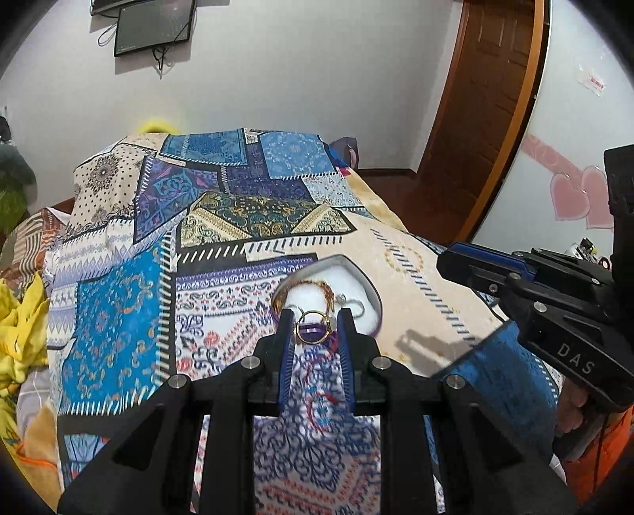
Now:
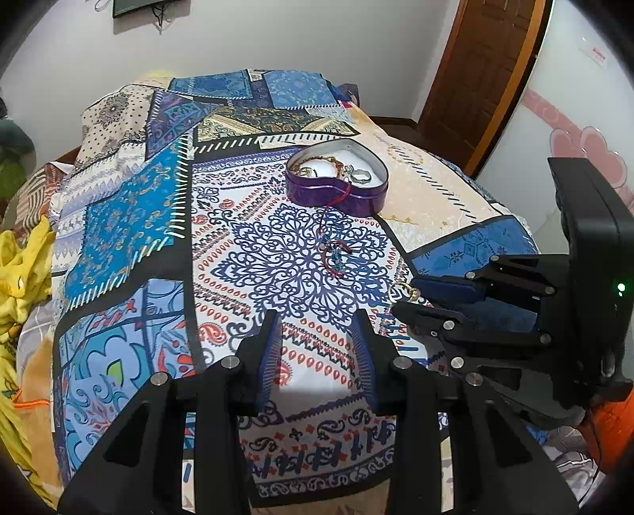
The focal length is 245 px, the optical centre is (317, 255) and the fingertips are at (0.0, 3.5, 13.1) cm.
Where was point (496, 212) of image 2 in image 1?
[497, 320]
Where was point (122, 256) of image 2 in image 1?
[114, 378]
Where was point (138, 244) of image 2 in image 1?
[128, 384]
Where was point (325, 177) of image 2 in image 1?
[313, 321]
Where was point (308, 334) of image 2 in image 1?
[291, 495]
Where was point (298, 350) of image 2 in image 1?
[282, 507]
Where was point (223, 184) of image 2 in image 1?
[208, 309]
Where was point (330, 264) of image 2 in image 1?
[315, 417]
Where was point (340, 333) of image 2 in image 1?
[319, 490]
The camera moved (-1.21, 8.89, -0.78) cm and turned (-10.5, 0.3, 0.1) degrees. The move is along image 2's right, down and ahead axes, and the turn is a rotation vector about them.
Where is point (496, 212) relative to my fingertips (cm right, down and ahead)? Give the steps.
Same point in image 1: (497, 320)
Lens distortion: too large to triangulate
Depth by eye: about 24.4 cm
Right of the camera: about 22.5 cm
Down from the camera: about -5.5 cm
Offset = (right, down, depth) - fingertips = (22.5, -5.5, 24.4) - (0.0, 3.5, 13.1) = (22.5, -9.0, 11.3) cm
Is that point where the fingertips would close? no
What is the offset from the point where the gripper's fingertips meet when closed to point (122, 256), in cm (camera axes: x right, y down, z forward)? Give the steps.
Same point in image 1: (114, 378)
Lens distortion: too large to triangulate
Depth by eye: about 17.0 cm
Right of the camera: about -17.8 cm
Down from the camera: about 0.1 cm
Offset = (right, down, depth) - fingertips = (-17.8, 0.1, 17.0) - (0.0, 3.5, 13.1) = (-17.8, -3.4, 3.9) cm
Is that point where the fingertips would close? no
